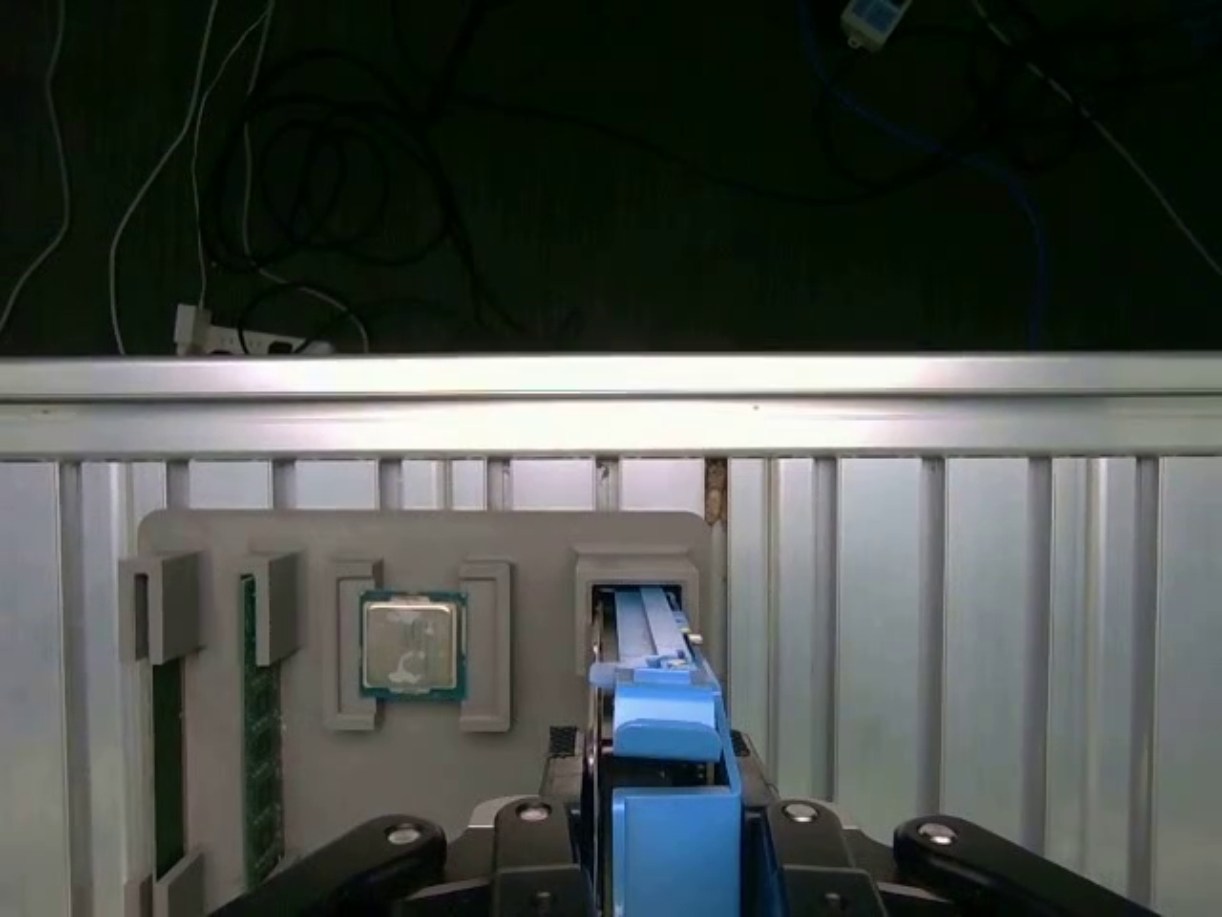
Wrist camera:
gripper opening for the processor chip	36 millimeters
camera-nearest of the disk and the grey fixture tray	The disk
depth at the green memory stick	260 millimeters
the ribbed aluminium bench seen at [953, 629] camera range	280 millimeters
